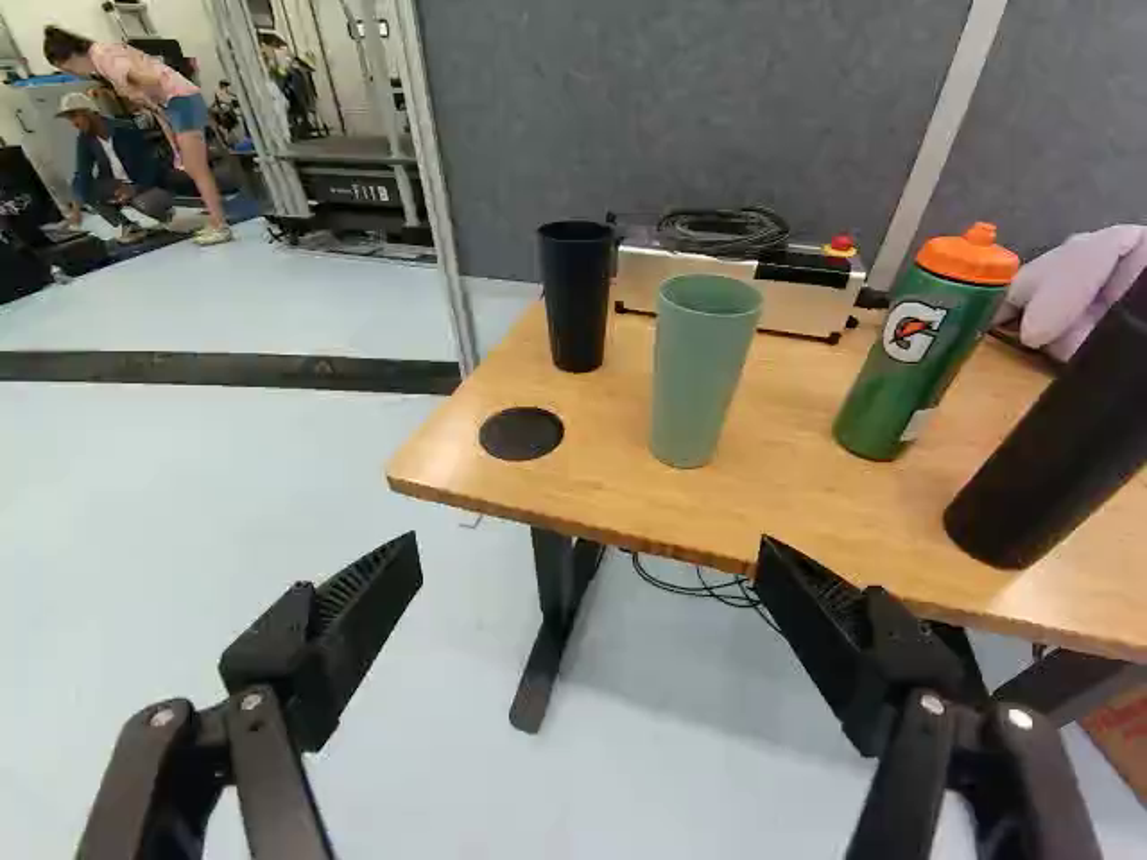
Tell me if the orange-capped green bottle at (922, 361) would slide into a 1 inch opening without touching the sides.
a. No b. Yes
a
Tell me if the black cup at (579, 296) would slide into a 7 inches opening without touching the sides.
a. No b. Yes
b
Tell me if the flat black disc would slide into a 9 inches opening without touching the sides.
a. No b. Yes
b
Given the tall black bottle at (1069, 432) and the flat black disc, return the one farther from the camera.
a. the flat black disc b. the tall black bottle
a
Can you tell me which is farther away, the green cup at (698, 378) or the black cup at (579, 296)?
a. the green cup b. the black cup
b
